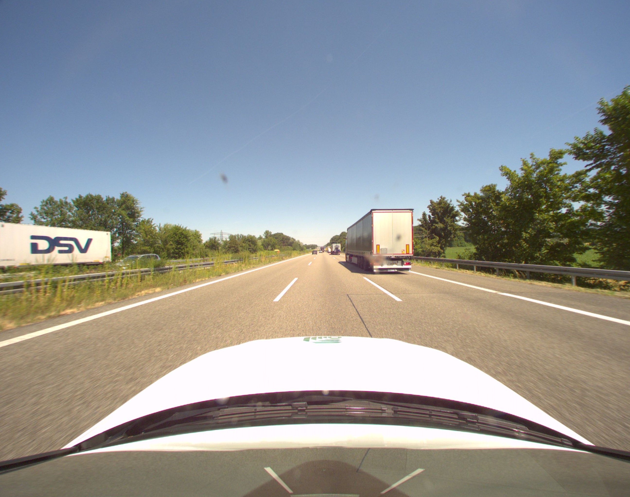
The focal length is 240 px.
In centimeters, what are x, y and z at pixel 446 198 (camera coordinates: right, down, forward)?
(1735, -656, 3222)

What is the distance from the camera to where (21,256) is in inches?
623

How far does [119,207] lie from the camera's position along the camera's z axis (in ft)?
113

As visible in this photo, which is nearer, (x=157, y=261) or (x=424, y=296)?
(x=424, y=296)

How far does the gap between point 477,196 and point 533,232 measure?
455 cm

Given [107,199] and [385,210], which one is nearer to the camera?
[385,210]

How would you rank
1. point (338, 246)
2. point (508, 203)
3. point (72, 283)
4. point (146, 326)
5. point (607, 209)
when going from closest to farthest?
1. point (146, 326)
2. point (72, 283)
3. point (607, 209)
4. point (508, 203)
5. point (338, 246)

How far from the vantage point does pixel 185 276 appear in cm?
1170

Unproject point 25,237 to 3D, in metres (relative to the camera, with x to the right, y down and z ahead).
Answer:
(-19.75, -0.63, 15.85)

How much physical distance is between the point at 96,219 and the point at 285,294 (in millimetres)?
36926

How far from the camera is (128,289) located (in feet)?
27.5

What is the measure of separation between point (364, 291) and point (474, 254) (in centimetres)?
1720

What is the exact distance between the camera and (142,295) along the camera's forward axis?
854 centimetres

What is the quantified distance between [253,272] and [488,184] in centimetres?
1898

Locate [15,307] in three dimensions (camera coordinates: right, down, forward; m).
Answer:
(-7.62, 1.50, 5.91)

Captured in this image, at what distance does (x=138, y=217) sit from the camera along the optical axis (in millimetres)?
38679

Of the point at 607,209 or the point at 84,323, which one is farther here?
the point at 607,209

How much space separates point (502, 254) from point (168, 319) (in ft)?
70.9

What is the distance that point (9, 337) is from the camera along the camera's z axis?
14.1ft

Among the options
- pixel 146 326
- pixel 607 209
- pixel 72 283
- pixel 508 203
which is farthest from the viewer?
pixel 508 203

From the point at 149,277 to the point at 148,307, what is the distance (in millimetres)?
4672

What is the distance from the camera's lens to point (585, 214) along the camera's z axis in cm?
1471

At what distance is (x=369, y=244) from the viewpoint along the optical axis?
1546 centimetres
